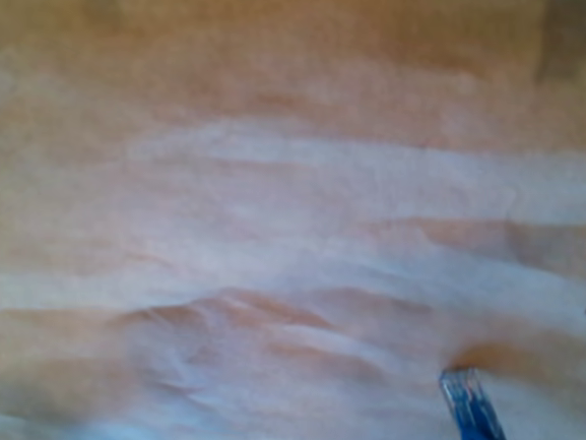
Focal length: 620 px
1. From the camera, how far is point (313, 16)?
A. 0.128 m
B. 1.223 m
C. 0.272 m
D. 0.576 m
A
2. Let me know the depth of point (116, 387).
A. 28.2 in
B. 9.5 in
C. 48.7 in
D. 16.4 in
B
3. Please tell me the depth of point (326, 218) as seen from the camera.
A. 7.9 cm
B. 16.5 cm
B
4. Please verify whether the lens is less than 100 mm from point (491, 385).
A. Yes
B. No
B
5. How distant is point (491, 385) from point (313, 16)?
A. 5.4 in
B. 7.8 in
A
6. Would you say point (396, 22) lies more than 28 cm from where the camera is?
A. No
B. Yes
A
